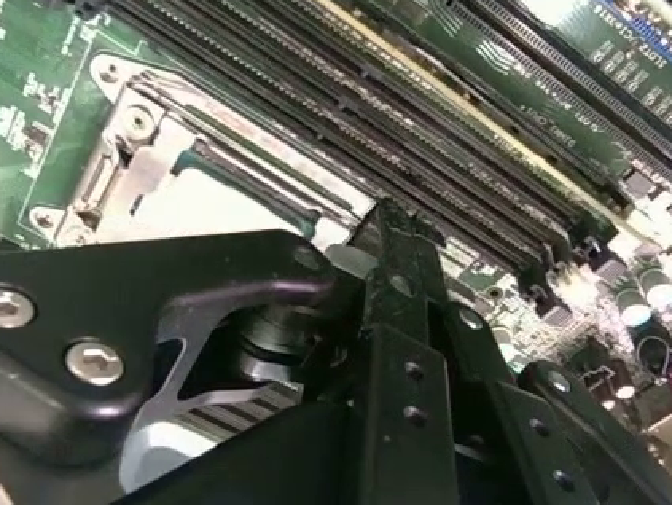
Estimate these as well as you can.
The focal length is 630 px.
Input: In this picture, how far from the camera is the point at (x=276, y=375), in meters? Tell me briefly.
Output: The camera sees the point at (x=276, y=375) at a depth of 0.108 meters.
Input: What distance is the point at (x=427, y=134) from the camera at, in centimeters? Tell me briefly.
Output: The point at (x=427, y=134) lies at roughly 16.6 centimeters from the camera.
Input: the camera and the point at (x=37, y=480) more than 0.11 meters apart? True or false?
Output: false
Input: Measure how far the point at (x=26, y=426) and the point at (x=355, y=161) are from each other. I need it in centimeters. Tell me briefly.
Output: The 3D distance between the point at (x=26, y=426) and the point at (x=355, y=161) comes to 11.8 centimeters.
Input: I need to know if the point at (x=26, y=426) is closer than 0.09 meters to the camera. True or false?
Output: true
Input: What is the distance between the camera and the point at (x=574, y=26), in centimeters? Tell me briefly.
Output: Along the camera's viewing axis, the point at (x=574, y=26) is 14.7 centimeters out.
